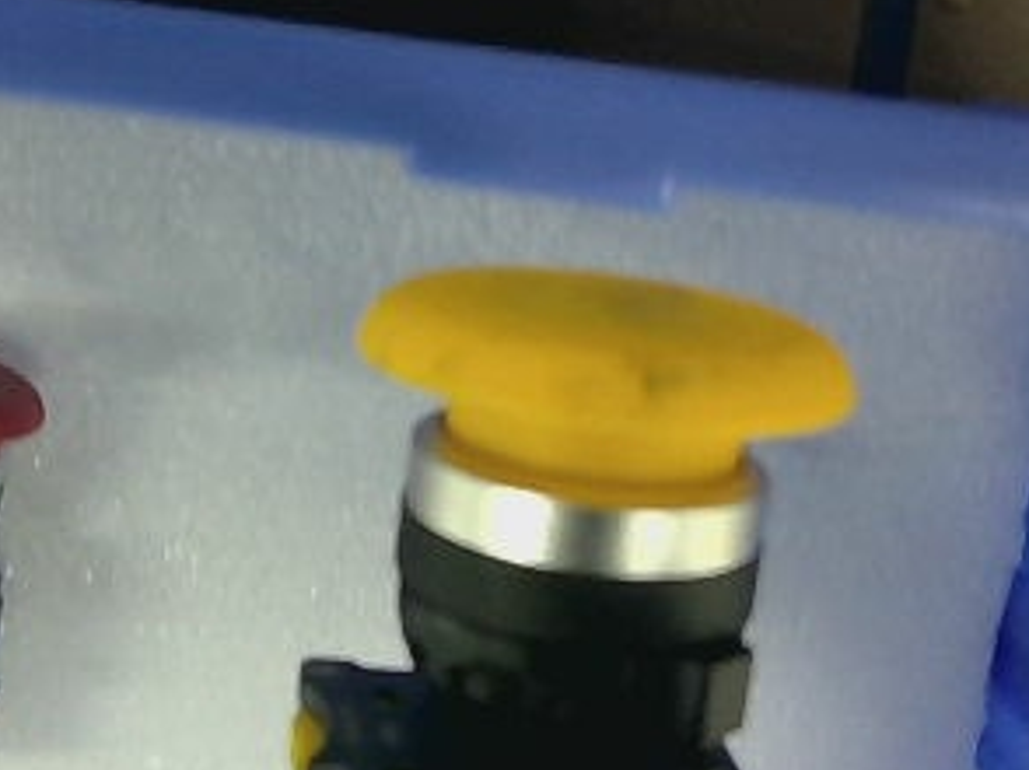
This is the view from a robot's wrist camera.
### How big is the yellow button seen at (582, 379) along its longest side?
0.039 meters

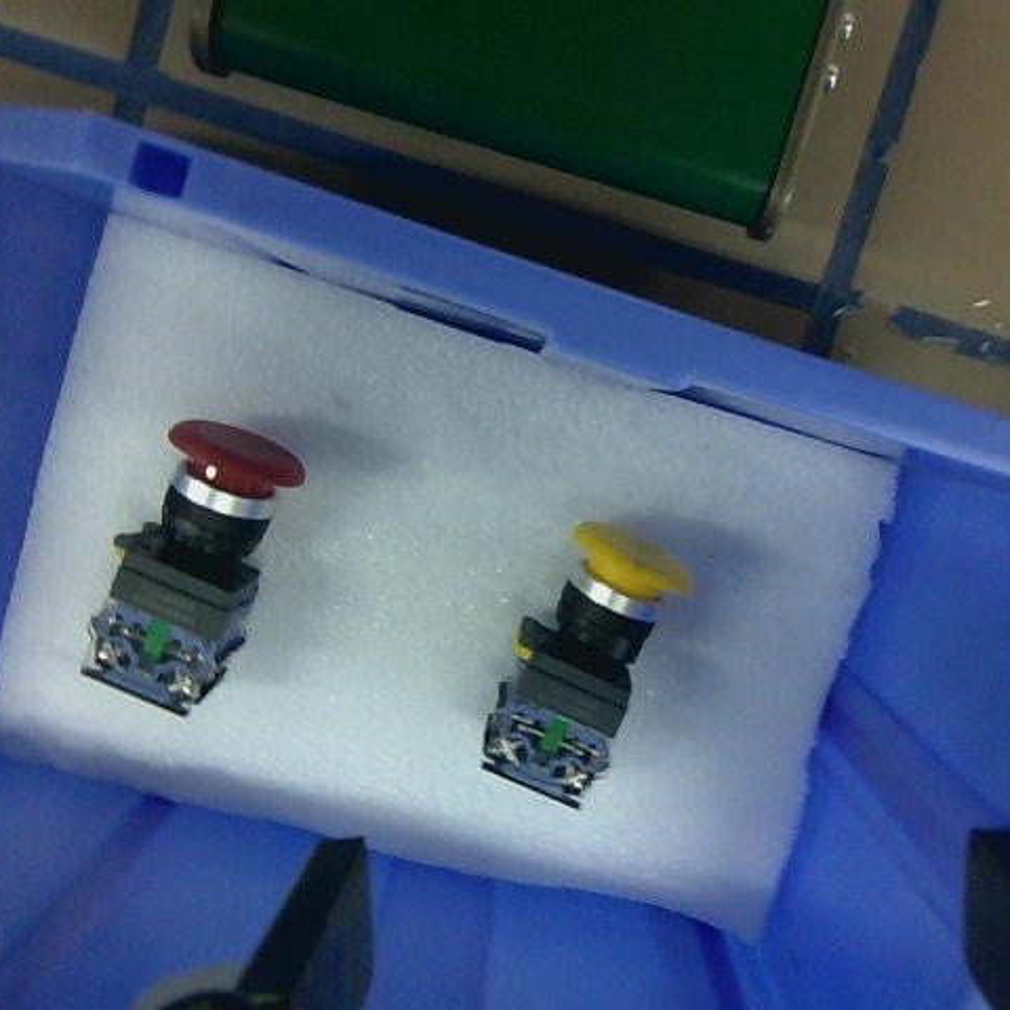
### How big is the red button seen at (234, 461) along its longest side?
0.037 meters

